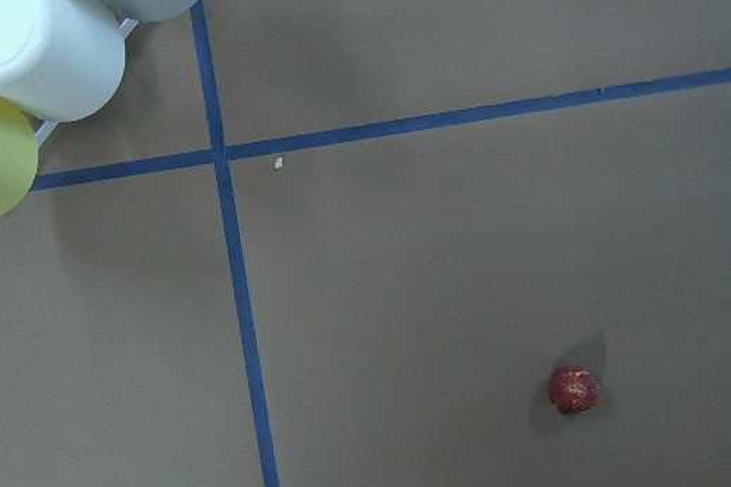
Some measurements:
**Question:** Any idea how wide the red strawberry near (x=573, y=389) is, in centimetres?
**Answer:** 3.0 centimetres.

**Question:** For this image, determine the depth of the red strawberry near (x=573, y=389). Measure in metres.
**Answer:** 0.412 metres.

